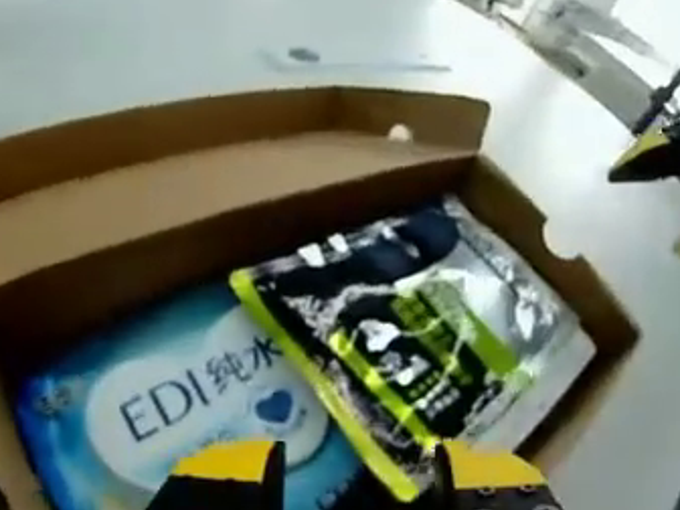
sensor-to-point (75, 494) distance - 124 millimetres.
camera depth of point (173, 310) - 179 millimetres.
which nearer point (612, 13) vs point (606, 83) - Point (606, 83).
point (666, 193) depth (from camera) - 595 millimetres.
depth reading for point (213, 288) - 191 millimetres.
